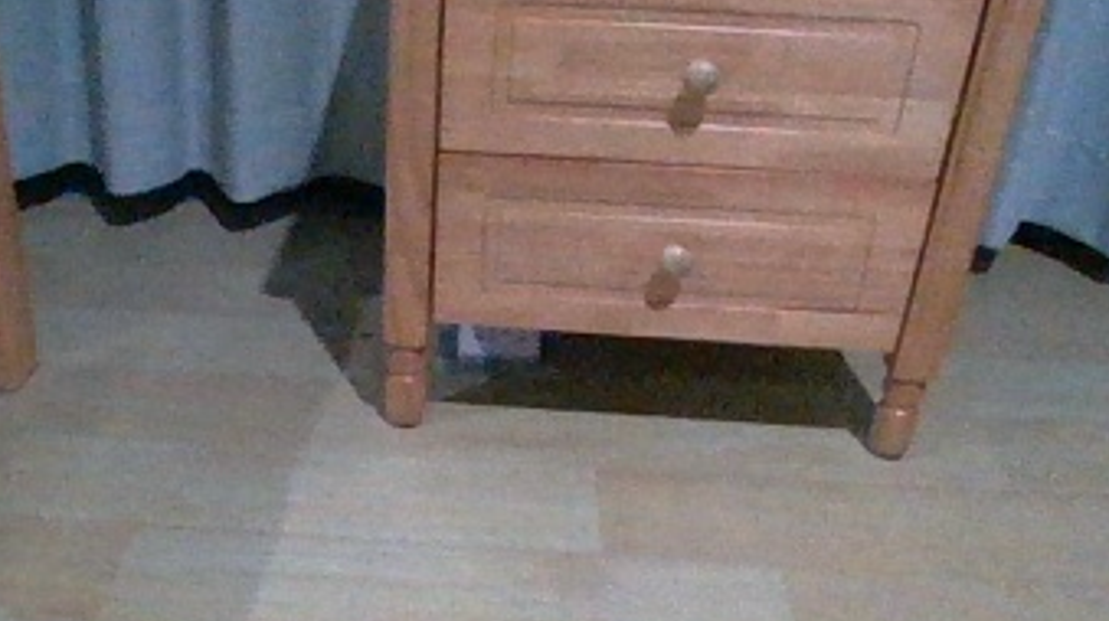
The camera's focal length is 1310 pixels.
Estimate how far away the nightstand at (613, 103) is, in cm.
93.5
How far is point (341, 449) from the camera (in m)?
1.092
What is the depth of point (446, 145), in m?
0.986
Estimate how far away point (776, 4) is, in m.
0.916
